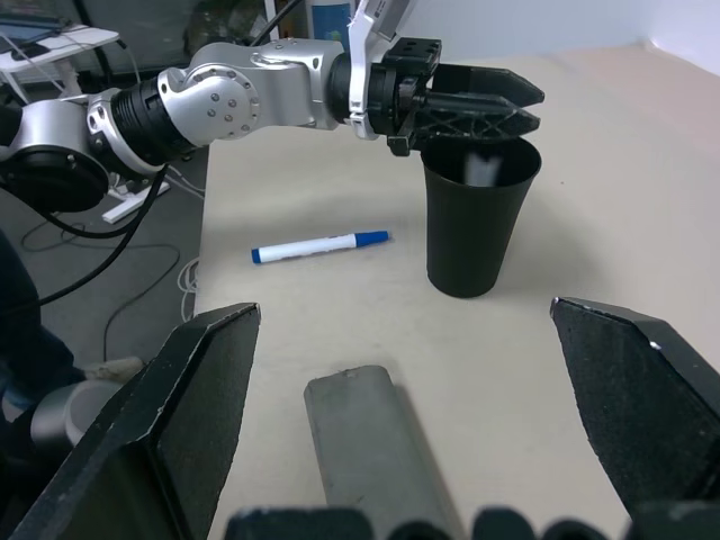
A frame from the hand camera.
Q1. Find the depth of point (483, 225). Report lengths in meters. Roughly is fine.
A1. 0.30

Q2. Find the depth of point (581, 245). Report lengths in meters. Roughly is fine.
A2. 0.39

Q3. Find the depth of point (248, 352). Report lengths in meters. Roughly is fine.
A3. 0.10

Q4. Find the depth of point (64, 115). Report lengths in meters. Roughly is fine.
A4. 0.31

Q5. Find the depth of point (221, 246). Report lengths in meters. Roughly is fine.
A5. 0.41

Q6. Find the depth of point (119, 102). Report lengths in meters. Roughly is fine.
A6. 0.31

